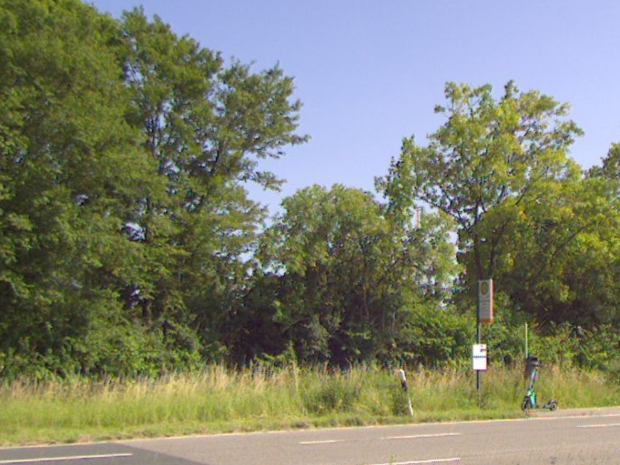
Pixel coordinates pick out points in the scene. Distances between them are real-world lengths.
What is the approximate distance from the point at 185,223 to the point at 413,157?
10818 millimetres

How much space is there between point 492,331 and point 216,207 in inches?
470

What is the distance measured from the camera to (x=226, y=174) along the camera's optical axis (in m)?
30.2

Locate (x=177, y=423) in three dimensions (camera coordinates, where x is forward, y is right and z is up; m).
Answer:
(17.95, -2.64, -3.68)

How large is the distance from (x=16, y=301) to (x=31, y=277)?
0.80m

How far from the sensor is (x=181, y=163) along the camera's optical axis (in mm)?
33630

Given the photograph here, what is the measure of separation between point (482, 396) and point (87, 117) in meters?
12.7

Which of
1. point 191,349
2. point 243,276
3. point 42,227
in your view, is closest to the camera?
point 42,227

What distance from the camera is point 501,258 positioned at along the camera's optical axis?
39605 millimetres

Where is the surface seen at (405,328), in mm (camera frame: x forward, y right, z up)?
(32786, 3569, -3385)

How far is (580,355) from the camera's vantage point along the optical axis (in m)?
38.4

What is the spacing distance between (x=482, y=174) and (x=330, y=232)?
9375 millimetres

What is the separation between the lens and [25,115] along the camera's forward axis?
83.3ft

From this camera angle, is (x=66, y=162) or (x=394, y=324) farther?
(x=394, y=324)

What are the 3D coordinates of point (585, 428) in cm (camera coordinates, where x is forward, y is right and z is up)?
(1537, 491, -333)

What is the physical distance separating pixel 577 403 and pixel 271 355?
10480 millimetres

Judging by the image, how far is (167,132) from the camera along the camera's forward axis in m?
30.6

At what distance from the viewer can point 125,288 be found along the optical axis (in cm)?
3278

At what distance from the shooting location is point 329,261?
3285 cm

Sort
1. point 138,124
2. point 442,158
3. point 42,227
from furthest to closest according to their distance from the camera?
point 442,158, point 138,124, point 42,227

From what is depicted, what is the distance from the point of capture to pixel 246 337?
32177 mm

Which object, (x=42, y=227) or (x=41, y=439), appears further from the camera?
(x=42, y=227)

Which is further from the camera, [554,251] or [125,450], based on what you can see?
[554,251]
